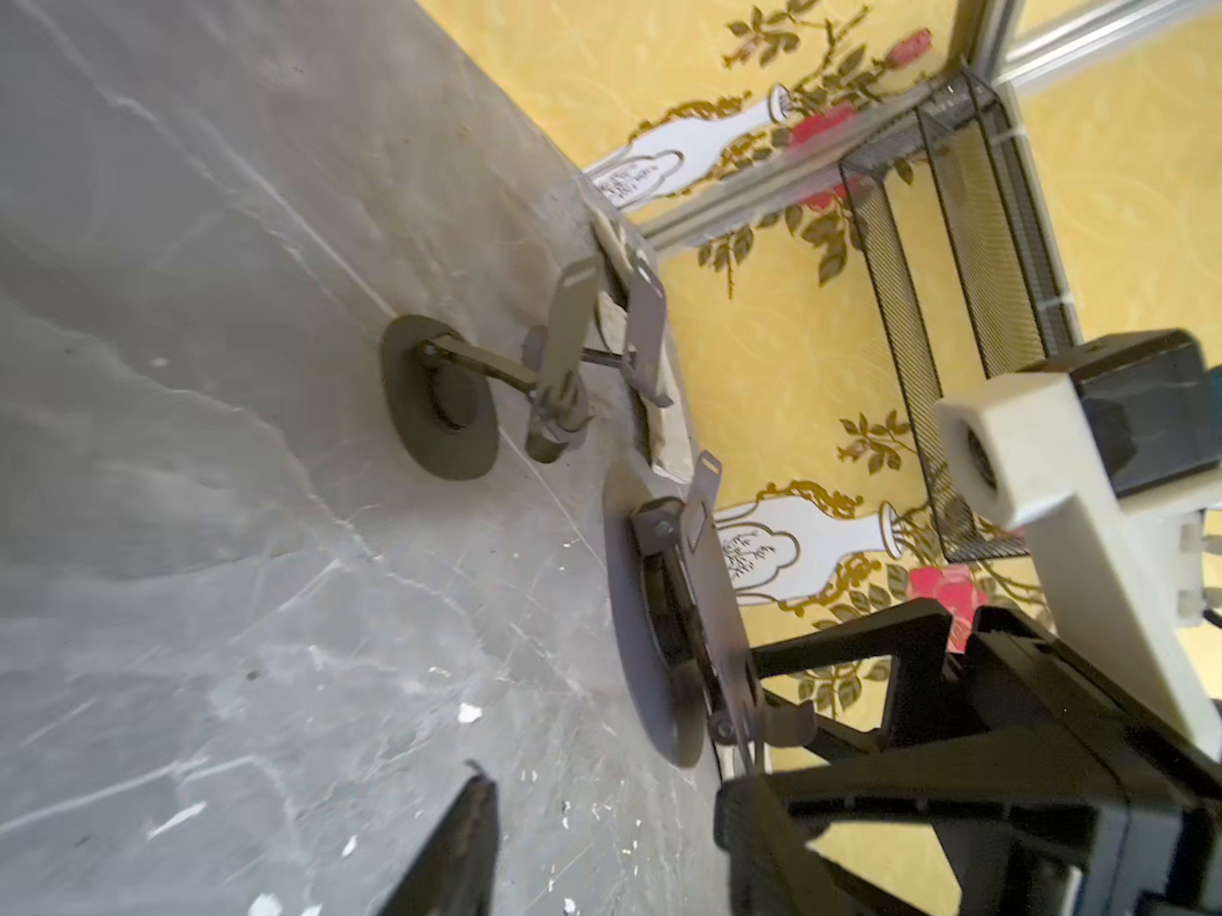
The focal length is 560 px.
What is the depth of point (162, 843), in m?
0.149
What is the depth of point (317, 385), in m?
0.226
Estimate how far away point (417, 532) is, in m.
0.255
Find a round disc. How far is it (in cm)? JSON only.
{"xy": [453, 449], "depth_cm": 29.0}
